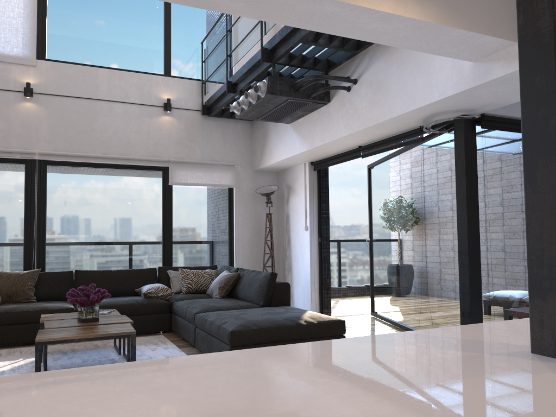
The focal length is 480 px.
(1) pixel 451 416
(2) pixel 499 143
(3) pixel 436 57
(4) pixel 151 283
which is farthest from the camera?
(4) pixel 151 283

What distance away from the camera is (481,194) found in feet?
13.8

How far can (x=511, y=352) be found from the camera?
3.78 feet

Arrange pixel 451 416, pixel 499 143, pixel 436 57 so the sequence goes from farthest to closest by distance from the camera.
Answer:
pixel 499 143 > pixel 436 57 > pixel 451 416

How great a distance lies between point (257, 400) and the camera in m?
0.82

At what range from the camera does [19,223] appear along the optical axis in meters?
5.89

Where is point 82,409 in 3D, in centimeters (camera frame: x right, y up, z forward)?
(-32, -32, 79)

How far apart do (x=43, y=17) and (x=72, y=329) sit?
4.44 meters

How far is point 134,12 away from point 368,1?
501 centimetres

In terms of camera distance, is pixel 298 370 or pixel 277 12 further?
pixel 277 12

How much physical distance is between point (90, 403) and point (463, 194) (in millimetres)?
3820

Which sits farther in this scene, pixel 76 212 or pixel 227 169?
pixel 227 169

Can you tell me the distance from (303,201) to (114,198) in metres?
2.51

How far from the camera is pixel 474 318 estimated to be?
402cm

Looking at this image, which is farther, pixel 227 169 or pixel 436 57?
pixel 227 169

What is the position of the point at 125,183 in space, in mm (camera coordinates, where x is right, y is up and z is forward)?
(-2045, 430, 6442)

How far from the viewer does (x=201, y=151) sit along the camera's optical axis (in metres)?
6.83

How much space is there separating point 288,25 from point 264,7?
244mm

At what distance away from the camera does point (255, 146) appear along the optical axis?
7.06 meters

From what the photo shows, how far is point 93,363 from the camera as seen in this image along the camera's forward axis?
13.0 ft

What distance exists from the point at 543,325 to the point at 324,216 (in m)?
5.36

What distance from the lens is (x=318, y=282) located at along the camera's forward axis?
6366 mm

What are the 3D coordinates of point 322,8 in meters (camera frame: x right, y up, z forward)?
(0.24, 1.11, 2.56)
